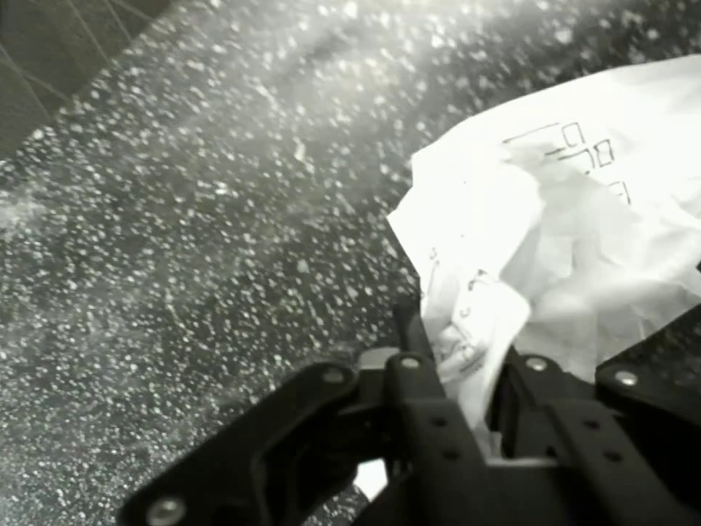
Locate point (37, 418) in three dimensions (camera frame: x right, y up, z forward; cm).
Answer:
(-15.7, -7.8, 26.7)

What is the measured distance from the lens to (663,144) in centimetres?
13.8

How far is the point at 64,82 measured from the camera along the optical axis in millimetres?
1224

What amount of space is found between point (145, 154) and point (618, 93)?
152mm

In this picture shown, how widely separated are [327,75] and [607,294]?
10.2 cm

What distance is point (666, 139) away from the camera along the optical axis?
137 millimetres

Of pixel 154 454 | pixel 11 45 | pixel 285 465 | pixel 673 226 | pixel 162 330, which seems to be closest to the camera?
pixel 285 465

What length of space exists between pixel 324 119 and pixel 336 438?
0.097 m

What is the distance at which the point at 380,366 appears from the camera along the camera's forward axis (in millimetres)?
136

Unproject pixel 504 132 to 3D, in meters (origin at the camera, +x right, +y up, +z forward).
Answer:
(0.042, 0.036, 0.147)

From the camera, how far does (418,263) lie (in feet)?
0.517

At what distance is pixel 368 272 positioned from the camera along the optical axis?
18.1cm

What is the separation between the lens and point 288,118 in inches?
6.68

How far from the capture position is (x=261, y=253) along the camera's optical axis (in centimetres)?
19.1

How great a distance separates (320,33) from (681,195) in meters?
0.108

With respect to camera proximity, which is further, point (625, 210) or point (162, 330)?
point (162, 330)

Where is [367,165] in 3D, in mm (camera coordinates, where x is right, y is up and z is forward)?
(5, 30, 167)

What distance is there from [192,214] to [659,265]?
0.491 feet

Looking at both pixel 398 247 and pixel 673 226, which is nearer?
pixel 673 226

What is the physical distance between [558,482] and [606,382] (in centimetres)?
3.9

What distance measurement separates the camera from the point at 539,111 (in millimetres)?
143

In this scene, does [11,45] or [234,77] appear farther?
[11,45]

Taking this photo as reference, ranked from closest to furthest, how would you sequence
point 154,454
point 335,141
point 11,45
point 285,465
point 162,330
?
1. point 285,465
2. point 335,141
3. point 162,330
4. point 154,454
5. point 11,45
